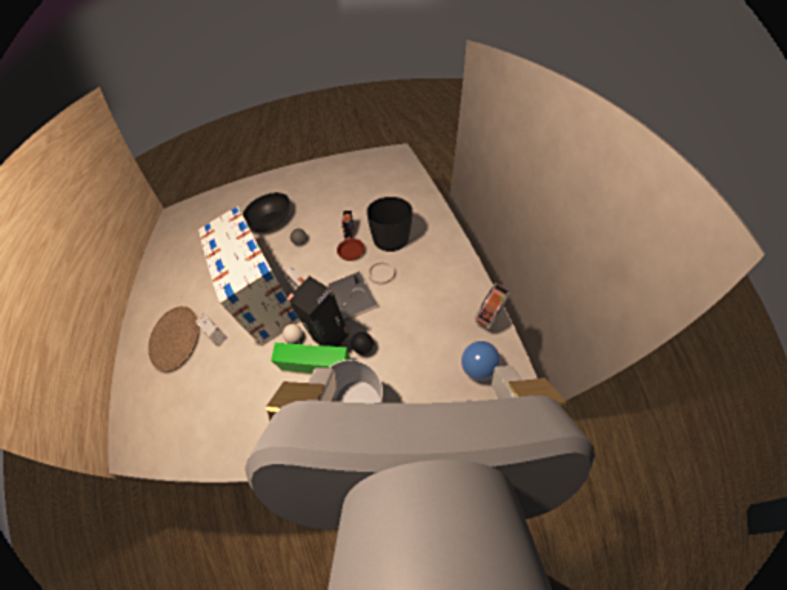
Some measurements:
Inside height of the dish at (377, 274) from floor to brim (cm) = 0.9
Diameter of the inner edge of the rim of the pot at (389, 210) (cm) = 9.8
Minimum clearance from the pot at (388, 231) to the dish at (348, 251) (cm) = 2.3
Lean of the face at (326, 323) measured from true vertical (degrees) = 0
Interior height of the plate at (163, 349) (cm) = 1.0
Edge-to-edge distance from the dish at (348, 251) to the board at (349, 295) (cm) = 3.9
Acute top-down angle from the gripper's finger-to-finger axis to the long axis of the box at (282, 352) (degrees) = 3
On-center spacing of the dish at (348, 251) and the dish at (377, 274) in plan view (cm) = 10.0
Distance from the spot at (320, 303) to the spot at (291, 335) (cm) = 14.8
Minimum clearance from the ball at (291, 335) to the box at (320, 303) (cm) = 1.8
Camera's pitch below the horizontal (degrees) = 57
